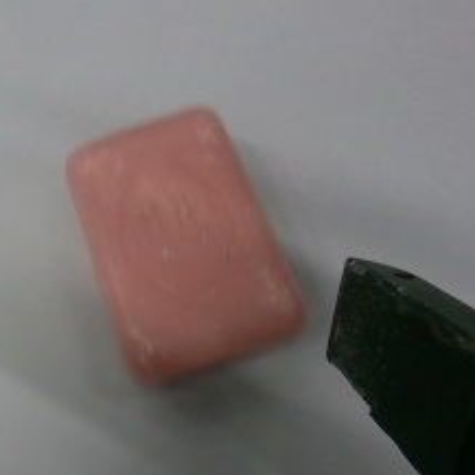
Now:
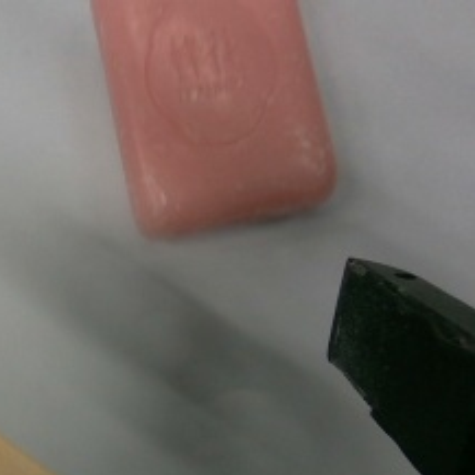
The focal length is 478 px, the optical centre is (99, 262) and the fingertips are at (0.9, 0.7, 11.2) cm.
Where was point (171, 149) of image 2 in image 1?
[151, 303]
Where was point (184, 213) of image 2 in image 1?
[171, 360]
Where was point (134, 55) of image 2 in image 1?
[109, 223]
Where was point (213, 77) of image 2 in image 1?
[180, 236]
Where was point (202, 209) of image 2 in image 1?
[186, 355]
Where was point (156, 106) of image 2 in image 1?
[133, 265]
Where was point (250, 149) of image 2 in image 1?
[222, 295]
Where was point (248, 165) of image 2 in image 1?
[222, 309]
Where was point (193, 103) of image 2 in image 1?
[165, 259]
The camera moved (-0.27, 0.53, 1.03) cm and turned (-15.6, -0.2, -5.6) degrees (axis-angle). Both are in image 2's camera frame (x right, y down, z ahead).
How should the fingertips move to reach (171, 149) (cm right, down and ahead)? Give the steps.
In image 1: (151, 303)
Lens distortion: small
Corrected for the turn = (151, 303) rotated by (15.6, 0.2, 5.6) degrees = (155, 177)
Shift in y = 177 - 149 = 28 px
Pixels from centre = 177 - 262 = -85 px
Depth = (focal length · move down - pixels from centre · move ahead) / shift = (478 · 0.53 - (-85) · 1.03) / 28 = (253.34 - (-87.55)) / 28 = 340.89 / 28 = 12.2 cm
Right of the camera = (x - centre x) · depth / focal length = (171 - 99) · 12.2 / 478 = 1.8 cm
Down from the camera = (y - centre y) · depth / focal length = (149 - 262) · 12.2 / 478 = -2.9 cm
Offset = (right, down, depth) - fingertips = (1.8, -2.9, 12.2) - (0.9, 0.7, 11.2) = (0.9, -3.6, 1.0) cm
Would closing now pinch that exact spot? no
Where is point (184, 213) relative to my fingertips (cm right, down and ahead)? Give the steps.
In image 1: (171, 360)
Lens distortion: small
Corrected for the turn = (171, 360) rotated by (15.6, 0.2, 5.6) degrees = (168, 235)
Shift in y = 235 - 213 = 22 px
Pixels from centre = 235 - 262 = -27 px
Depth = (focal length · move down - pixels from centre · move ahead) / shift = (478 · 0.53 - (-27) · 1.03) / 22 = (253.34 - (-27.81)) / 22 = 281.15 / 22 = 12.8 cm
Right of the camera = (x - centre x) · depth / focal length = (184 - 99) · 12.8 / 478 = 2.3 cm
Down from the camera = (y - centre y) · depth / focal length = (213 - 262) · 12.8 / 478 = -1.3 cm
Offset = (right, down, depth) - fingertips = (2.3, -1.3, 12.8) - (0.9, 0.7, 11.2) = (1.4, -2.0, 1.6) cm
Would closing now pinch that exact spot? no
